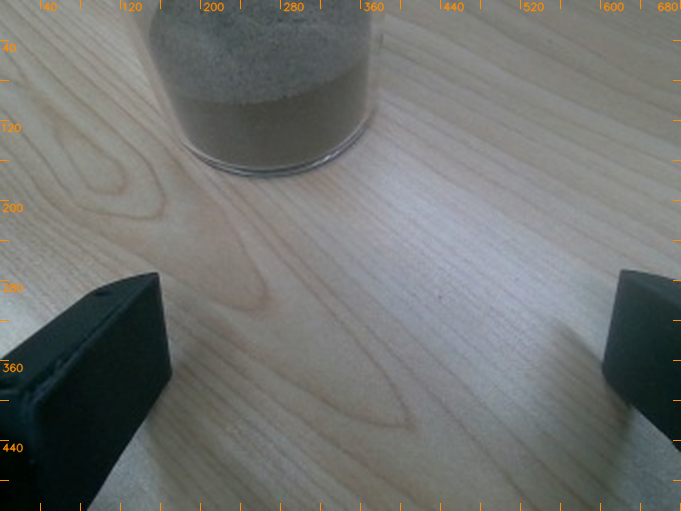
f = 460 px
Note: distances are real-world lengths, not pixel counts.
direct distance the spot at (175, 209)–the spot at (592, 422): 4 inches
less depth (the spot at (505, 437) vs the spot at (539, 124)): The spot at (505, 437)
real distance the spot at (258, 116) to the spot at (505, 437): 4 inches
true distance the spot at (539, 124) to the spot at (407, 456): 4 inches
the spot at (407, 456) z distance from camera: 4 inches
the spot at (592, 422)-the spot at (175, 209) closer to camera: The spot at (592, 422)
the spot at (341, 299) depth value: 4 inches
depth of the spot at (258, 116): 4 inches
